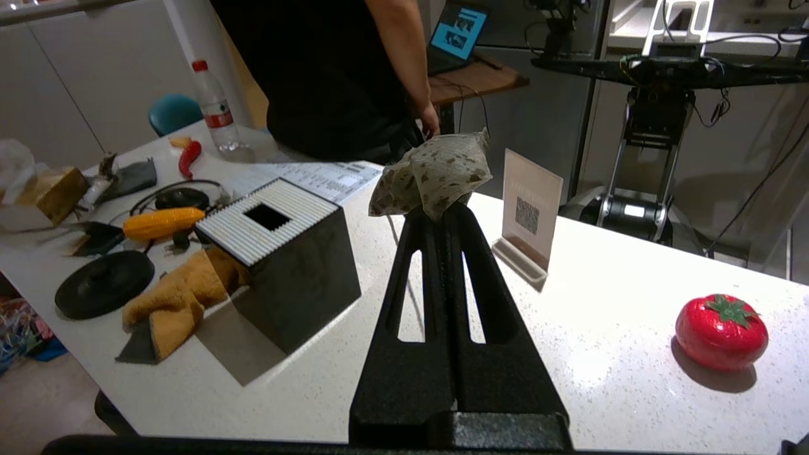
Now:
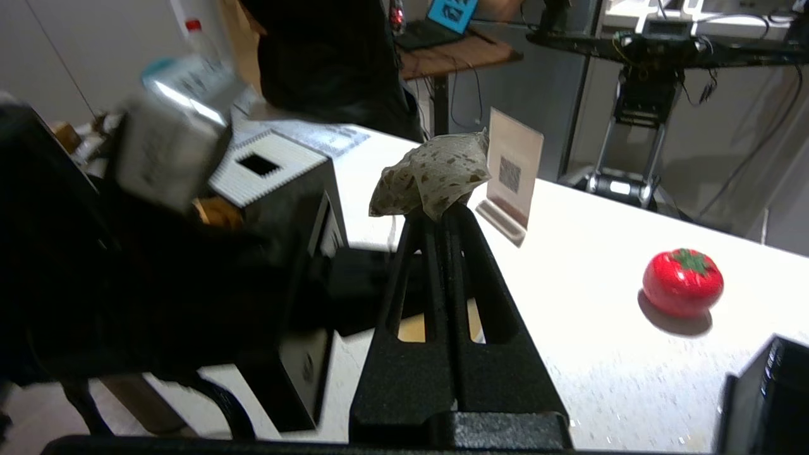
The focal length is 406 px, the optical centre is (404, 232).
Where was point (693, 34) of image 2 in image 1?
[702, 55]
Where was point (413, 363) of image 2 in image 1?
on the gripper
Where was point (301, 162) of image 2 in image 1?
[311, 213]
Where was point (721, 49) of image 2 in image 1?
[732, 69]
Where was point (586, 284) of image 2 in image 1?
[615, 332]
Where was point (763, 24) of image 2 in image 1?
[774, 43]
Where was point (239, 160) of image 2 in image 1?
[246, 212]
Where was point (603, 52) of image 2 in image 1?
[610, 75]
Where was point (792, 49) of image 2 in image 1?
[804, 67]
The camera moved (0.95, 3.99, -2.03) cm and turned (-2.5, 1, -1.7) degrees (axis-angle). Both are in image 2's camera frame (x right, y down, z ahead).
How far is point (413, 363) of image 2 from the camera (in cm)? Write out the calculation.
Same point in image 1: it moves with the camera, so can't triangulate
Depth ≈ 7.7 cm
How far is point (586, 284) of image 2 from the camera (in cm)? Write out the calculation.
Same point in image 1: (615, 332)
Lens distortion: small
Without the rotation = (615, 332) rotated by (2.5, -1, 1.7) degrees = (601, 319)
Shift in y = 319 − 284 = 35 px
Pixels from centre = 319 − 232 = 87 px
Depth = (focal length × move down − pixels from centre × move ahead) / shift = (406 × 3.99 − 87 × (-2.03)) / 35 = (1619.94 − (-176.61)) / 35 = 1796.55 / 35 = 51.3 cm
